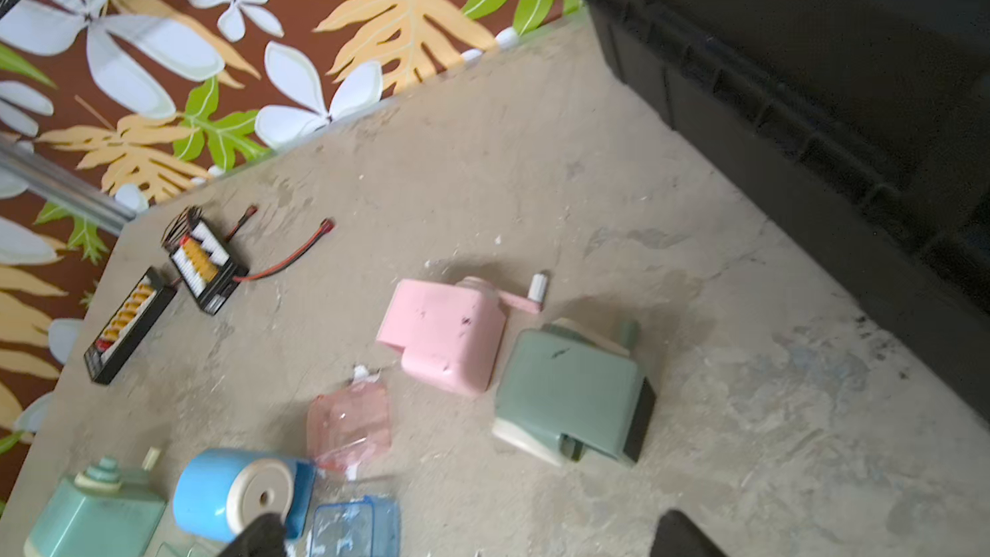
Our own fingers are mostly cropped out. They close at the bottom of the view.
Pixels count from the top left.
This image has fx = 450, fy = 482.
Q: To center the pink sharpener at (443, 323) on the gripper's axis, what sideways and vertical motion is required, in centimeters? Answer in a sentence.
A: Move 1.6 cm left and 7.4 cm down.
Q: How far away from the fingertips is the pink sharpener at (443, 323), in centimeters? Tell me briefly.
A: Around 21.6 cm to the pink sharpener at (443, 323).
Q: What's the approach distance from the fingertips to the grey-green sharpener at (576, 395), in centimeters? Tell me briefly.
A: 13.2 cm along the approach axis.
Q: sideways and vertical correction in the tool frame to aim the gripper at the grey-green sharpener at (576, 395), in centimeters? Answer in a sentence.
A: It's 6.0 cm right and 7.4 cm down.
